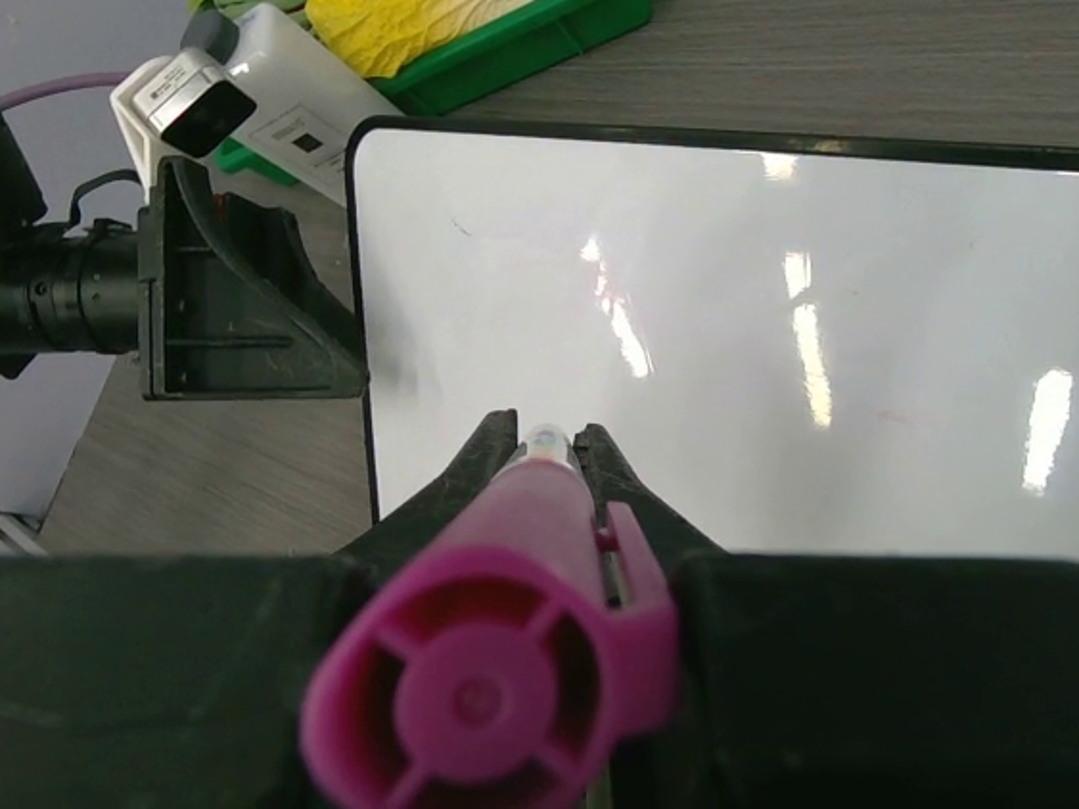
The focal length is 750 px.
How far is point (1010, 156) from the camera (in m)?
0.186
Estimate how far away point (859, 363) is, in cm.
22.1
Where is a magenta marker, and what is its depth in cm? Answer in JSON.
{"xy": [485, 683], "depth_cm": 4.3}
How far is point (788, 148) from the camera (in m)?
0.217
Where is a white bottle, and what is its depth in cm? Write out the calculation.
Position in the image: (311, 98)
Opposite edges: (241, 145), (320, 46)
Span in pixels = √((320 - 241)² + (145 - 46)²) = 127 px
Physical span ≈ 8.0 cm
Depth = focal length × physical span / span in pixels = 750 × 8.0 / 127 = 47.2 cm
